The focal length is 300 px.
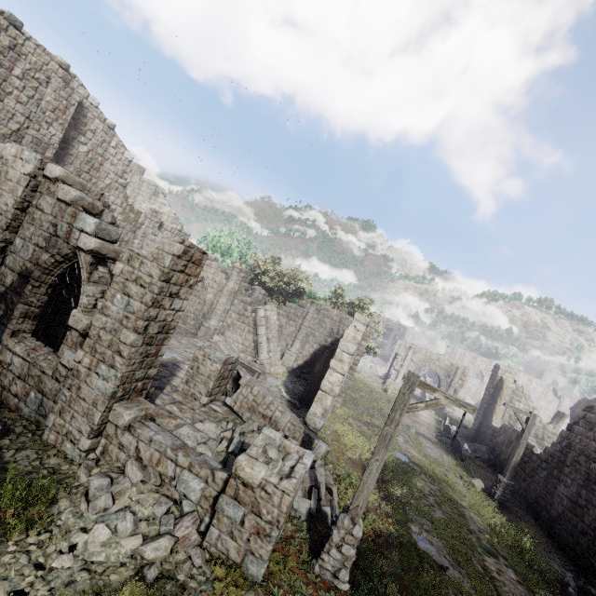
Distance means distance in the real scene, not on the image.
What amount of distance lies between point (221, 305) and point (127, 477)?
1617 cm

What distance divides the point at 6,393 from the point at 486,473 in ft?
79.1

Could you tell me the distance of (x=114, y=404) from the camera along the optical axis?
7.14 m

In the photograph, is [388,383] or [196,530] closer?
[196,530]

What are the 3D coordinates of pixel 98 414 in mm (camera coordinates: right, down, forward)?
(-4637, 2713, 6918)

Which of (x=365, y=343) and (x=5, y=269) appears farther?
(x=365, y=343)

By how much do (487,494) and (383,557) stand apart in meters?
10.9

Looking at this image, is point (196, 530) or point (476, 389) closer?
point (196, 530)

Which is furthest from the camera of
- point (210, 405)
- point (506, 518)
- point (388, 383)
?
point (388, 383)

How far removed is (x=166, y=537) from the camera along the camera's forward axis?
5516mm

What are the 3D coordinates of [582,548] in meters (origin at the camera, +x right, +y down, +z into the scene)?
(11.61, 10.24, 12.16)

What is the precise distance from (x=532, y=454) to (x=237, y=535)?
764 inches

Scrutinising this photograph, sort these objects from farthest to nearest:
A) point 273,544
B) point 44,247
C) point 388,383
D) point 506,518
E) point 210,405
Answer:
point 388,383, point 506,518, point 210,405, point 44,247, point 273,544

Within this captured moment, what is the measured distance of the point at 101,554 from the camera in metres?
5.07

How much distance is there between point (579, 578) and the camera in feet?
36.2

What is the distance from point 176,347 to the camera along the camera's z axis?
17.4m

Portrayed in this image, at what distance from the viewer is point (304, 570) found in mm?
6379

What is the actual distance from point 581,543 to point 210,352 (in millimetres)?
17180

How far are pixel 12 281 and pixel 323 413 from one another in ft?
37.3

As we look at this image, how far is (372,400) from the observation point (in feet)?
82.4

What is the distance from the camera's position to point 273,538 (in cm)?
568

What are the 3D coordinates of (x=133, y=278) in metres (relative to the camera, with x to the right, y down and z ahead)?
(-3.95, -0.46, 7.17)

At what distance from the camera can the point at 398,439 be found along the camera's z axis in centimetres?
1742
